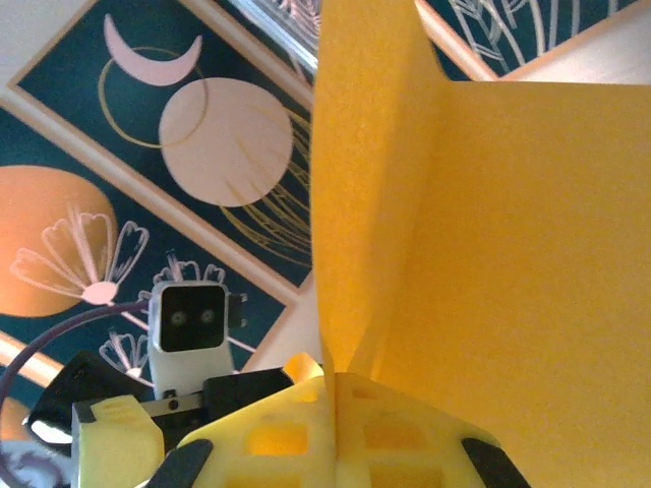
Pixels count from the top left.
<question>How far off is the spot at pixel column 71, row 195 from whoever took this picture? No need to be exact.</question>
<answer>Approximately 69 cm.</answer>
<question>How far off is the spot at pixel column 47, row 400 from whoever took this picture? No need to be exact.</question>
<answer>Approximately 26 cm.</answer>
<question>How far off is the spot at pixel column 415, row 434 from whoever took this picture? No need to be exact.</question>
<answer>Approximately 7 cm.</answer>
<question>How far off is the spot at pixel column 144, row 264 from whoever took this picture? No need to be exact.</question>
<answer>Approximately 73 cm.</answer>
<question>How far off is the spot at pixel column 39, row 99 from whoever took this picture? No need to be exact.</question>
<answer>Approximately 67 cm.</answer>
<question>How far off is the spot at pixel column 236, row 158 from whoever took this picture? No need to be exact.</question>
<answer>Approximately 79 cm.</answer>
